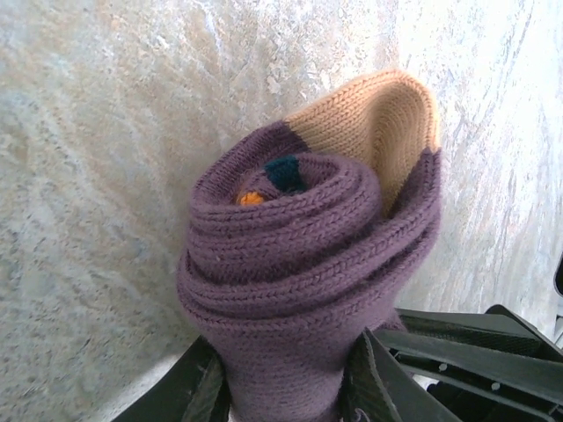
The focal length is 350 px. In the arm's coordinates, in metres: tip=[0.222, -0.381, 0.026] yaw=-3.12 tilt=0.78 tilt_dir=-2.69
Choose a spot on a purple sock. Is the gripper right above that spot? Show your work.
Purple sock: pixel (307, 255)
Where the gripper would land: (242, 307)
Gap right in the picture ~ -0.016 m (as if seen from straight overhead; perspective puts the point's pixel right of the landing spot)
Gap up in the picture ~ 0.031 m
Picture right, in the arm's axes = (cos(yaw), sin(yaw)) = (cos(-3.12), sin(-3.12)) = (-1.000, -0.022)
Picture up, in the arm's axes = (-sin(yaw), cos(yaw)) = (0.022, -1.000)
Move = gap right * picture right + gap up * picture up = -0.016 * (-1.000, -0.022) + 0.031 * (0.022, -1.000) = (0.017, -0.031) m
Target = tip + move = (0.222, -0.381) + (0.017, -0.031) = (0.239, -0.412) m
Distance to move = sqrt(0.017**2 + (-0.031)**2) = 0.035 m
Lined up (within 0.02 m)? 0.035 >= 0.02, so no
